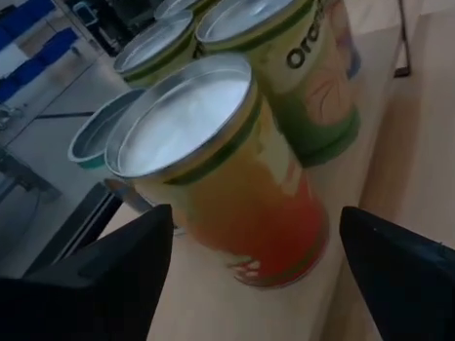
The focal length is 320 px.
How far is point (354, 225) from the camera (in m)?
0.097
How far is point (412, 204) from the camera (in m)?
0.200
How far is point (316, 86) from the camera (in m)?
0.172
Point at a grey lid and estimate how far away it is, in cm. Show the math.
Pixel: (162, 33)
Edges: (114, 69), (191, 13)
Apparent size = sqrt((191 - 114)**2 + (69 - 13)**2) = 95 px
Real size ~ 6.1 cm
Depth = focal length * real size / apparent size = 320 * 6.1 / 95 = 20.5 cm
